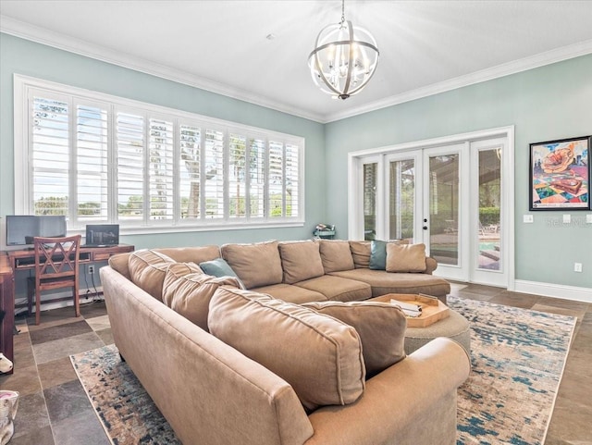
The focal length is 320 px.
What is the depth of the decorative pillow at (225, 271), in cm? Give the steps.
Edge pixels: (198, 265), (243, 282)
Real size ≈ 36.5 cm
Apparent size = √((243 − 198)² + (282 − 265)²) = 48 px
Depth = focal length × real size ÷ apparent size = 320 × 36.5 ÷ 48 = 243.3 cm
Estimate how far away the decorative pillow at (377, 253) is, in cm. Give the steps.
Edge pixels: (379, 240), (377, 270)
Real size ≈ 35.0 cm
Apparent size = √((379 − 377)² + (270 − 240)²) = 30 px
Depth = focal length × real size ÷ apparent size = 320 × 35.0 ÷ 30 = 373.3 cm
